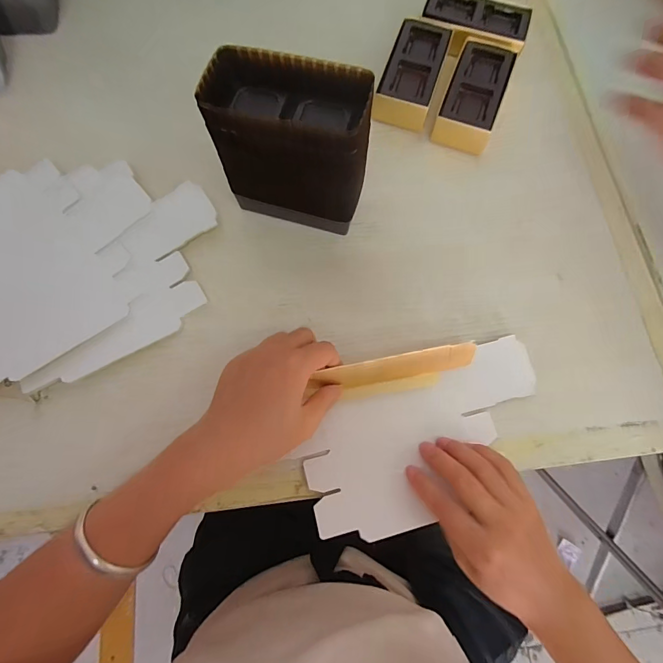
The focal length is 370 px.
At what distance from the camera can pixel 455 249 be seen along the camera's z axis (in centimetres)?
36.1

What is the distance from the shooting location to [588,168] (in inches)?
15.11

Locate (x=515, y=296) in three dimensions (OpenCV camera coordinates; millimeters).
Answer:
(170, -33, 345)

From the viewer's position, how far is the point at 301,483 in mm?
292

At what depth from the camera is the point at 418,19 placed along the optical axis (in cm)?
39.8

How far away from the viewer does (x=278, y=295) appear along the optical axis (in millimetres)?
340

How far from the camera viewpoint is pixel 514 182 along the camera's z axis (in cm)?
38.5

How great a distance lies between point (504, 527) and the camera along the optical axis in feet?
0.793

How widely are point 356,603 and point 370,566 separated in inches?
3.35

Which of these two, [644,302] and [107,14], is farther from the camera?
[107,14]

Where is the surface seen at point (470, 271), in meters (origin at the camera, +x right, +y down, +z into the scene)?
(0.133, -0.057, 0.355)

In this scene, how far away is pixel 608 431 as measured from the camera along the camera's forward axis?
1.015 ft

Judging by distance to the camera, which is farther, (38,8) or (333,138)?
(38,8)

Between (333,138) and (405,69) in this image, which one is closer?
(333,138)

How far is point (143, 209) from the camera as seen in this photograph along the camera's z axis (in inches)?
13.63

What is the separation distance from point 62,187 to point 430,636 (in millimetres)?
506

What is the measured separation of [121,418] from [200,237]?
0.564 feet

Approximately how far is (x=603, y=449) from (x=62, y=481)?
43.6 cm

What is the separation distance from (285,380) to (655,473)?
676 millimetres

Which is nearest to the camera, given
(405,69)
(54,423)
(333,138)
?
(333,138)

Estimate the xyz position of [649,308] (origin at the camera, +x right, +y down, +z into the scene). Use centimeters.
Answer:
(29.2, -2.1, 34.1)

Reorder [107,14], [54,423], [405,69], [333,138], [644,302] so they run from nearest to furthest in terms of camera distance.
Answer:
1. [333,138]
2. [54,423]
3. [644,302]
4. [405,69]
5. [107,14]

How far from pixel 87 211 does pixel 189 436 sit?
247 millimetres
